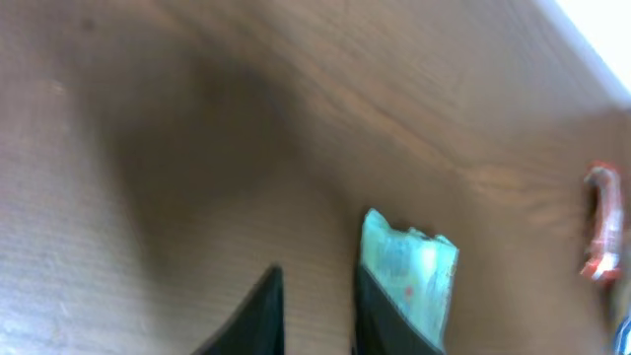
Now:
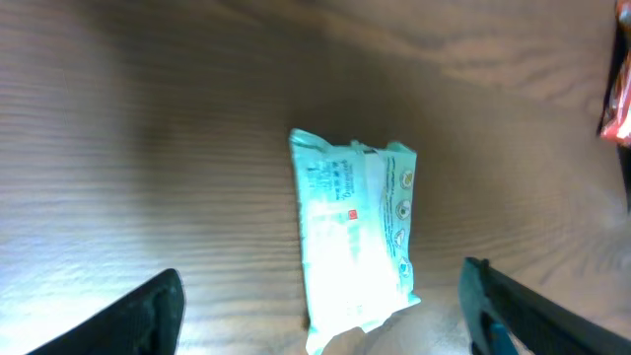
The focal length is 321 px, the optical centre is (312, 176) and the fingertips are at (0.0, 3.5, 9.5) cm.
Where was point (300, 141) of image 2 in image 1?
[374, 220]
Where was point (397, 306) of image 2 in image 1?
out of view
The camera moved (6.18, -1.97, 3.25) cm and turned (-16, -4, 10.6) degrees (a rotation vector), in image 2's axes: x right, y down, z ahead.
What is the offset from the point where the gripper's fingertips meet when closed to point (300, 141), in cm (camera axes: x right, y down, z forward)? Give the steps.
In image 1: (374, 220)
Lens distortion: small
Corrected for the turn = (374, 220) rotated by (16, 4, -10.6) degrees = (397, 116)
Disparity in x = 397 - 300 = 97 px
Pixels from centre = 397 - 312 = 85 px
Depth = (focal length * move right - pixels from centre * move ahead) / disparity = (321 * 6.18 - 85 * 3.25) / 97 = (1983.78 - 276.25) / 97 = 1707.53 / 97 = 17.6 cm
Right of the camera = (x - centre x) * depth / focal length = (300 - 312) * 17.6 / 321 = -0.7 cm
Down from the camera = (y - centre y) * depth / focal length = (141 - 176) * 17.6 / 321 = -1.9 cm
From the fingertips = (right, down, depth) - fingertips = (-0.7, -1.9, 17.6) - (0.0, 3.5, 9.5) = (-0.7, -5.4, 8.1) cm
Between the fingers? no
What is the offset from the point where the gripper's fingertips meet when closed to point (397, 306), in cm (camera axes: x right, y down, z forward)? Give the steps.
In image 1: out of view, so can't triangulate
Estimated depth ≈ 19.7 cm
Right of the camera = (x - centre x) * depth / focal length = (397 - 312) * 19.7 / 321 = 5.2 cm
Down from the camera = (y - centre y) * depth / focal length = (306 - 176) * 19.7 / 321 = 8.0 cm
From the fingertips = (right, down, depth) - fingertips = (5.2, 8.0, 19.7) - (0.0, 3.5, 9.5) = (5.2, 4.5, 10.2) cm
Between the fingers? no
